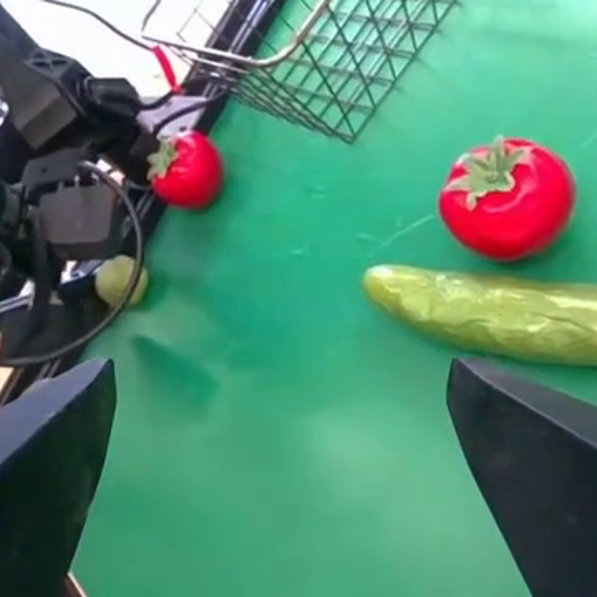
Relative to where the gripper currently aims, the tomato seen at (508,198) lies 5 inches to the right and 0 inches up.
Relative to the gripper, the green cucumber seen at (524,315) is on the right.
The z-distance from the camera to the green cucumber seen at (524,315) is 11 inches.
